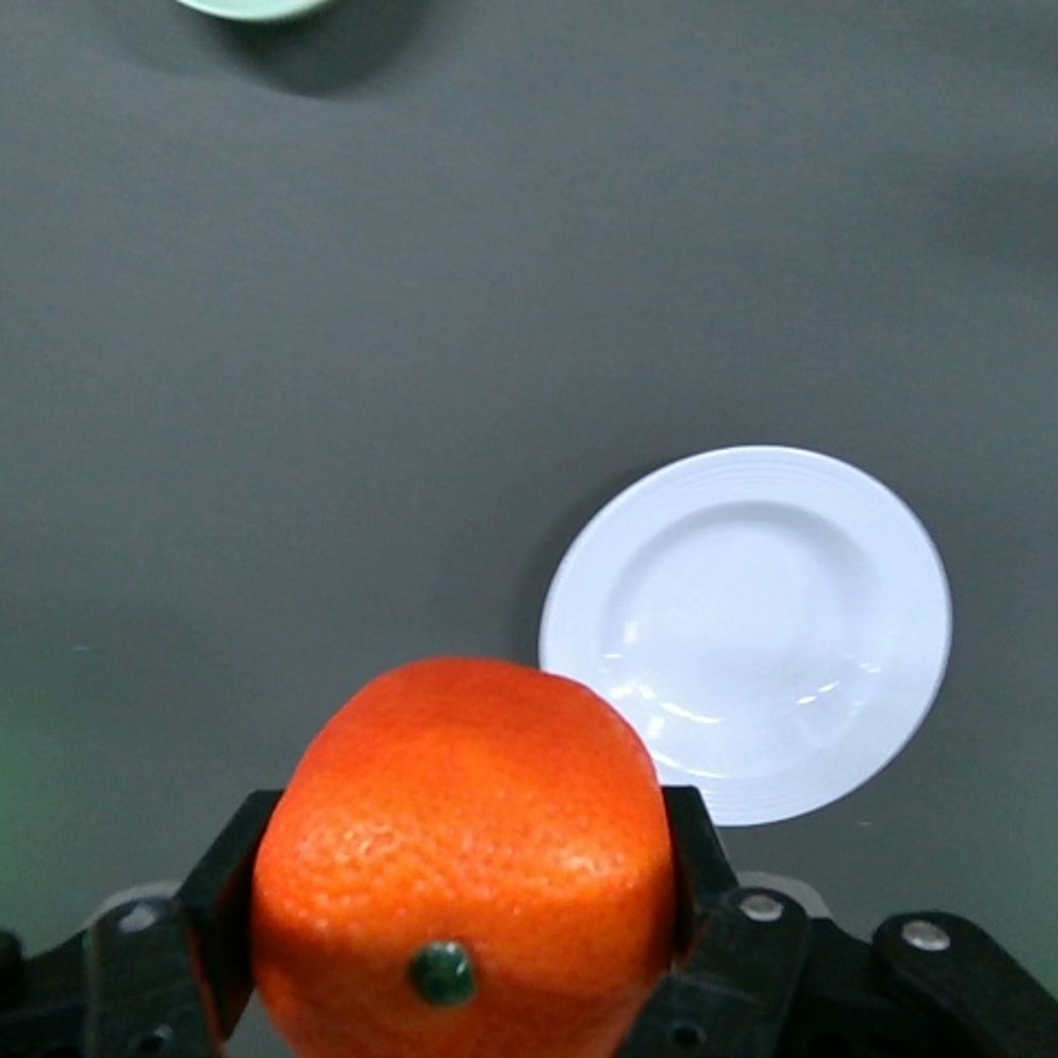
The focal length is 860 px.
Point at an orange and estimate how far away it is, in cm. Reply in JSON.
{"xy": [463, 898], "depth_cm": 11.3}
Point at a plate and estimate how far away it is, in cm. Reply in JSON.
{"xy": [752, 605], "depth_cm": 47.3}
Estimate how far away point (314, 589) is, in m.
0.480
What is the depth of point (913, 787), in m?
0.520
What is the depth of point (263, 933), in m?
0.121
